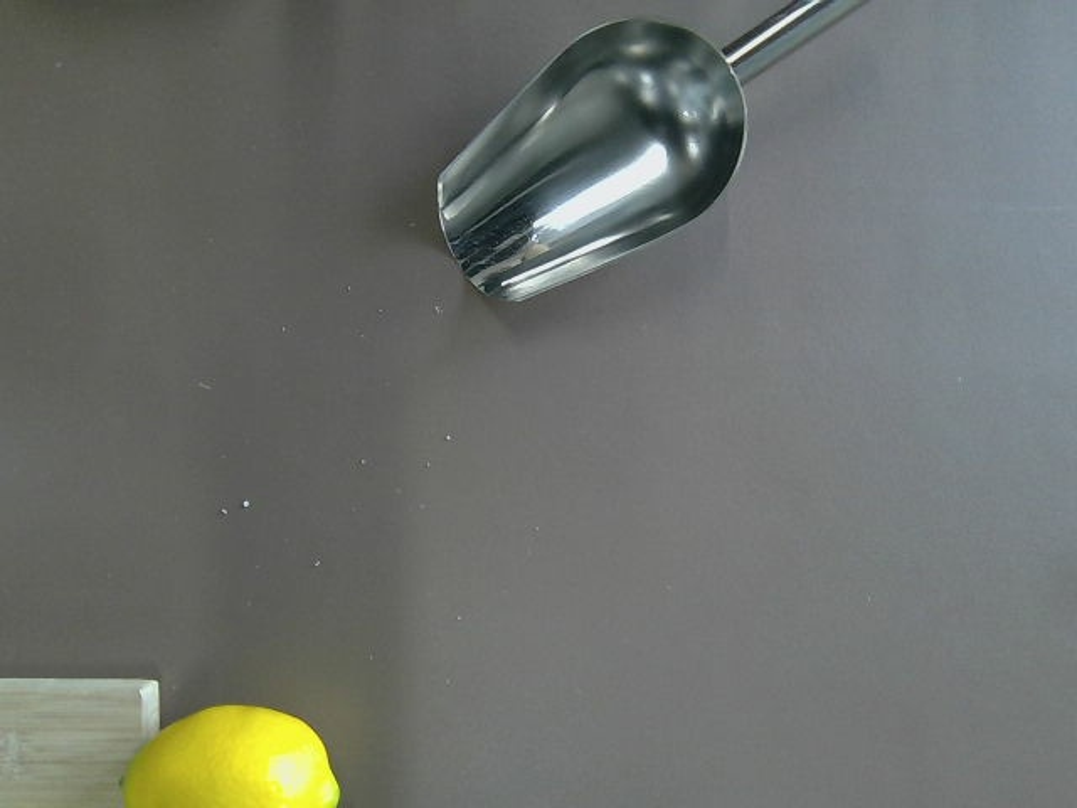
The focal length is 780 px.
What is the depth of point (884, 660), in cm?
37.9
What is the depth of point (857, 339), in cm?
38.4
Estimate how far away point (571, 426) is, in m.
0.382
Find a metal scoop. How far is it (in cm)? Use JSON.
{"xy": [589, 159], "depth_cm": 35.4}
